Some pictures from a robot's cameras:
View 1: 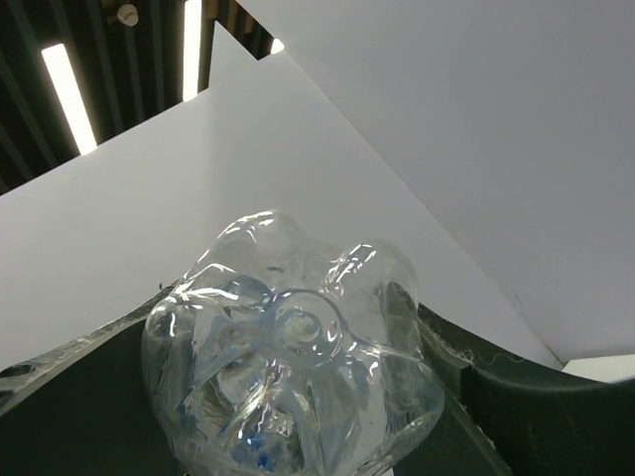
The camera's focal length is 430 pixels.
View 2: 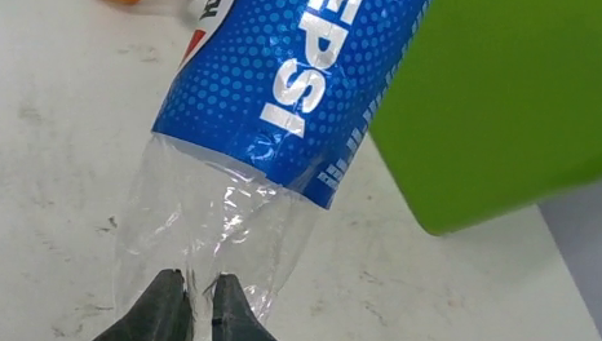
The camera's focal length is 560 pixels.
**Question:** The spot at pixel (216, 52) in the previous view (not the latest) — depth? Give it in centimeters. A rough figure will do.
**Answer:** I'd say 111 cm.

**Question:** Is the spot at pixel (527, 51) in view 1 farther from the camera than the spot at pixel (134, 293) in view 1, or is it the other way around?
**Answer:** Probably the spot at pixel (134, 293) in view 1.

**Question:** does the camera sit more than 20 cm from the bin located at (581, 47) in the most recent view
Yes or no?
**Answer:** Yes

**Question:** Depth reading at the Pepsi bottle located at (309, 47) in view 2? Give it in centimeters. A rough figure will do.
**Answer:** Approximately 14 cm.

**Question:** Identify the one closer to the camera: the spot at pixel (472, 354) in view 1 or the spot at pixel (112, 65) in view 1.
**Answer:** Going with the spot at pixel (472, 354) in view 1.

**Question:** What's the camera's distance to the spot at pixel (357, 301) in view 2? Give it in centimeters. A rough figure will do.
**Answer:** About 49 cm.

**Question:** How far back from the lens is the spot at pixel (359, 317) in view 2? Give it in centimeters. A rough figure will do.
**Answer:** Somewhere near 48 cm.

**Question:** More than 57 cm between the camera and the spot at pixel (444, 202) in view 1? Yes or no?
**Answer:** Yes

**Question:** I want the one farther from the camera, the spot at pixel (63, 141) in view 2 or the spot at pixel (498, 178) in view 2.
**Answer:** The spot at pixel (498, 178) in view 2 is more distant.

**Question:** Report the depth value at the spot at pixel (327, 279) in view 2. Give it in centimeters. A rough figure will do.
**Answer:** About 48 cm from the camera.

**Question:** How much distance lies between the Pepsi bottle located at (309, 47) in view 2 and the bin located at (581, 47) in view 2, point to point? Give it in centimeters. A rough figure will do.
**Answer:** Close to 38 cm.

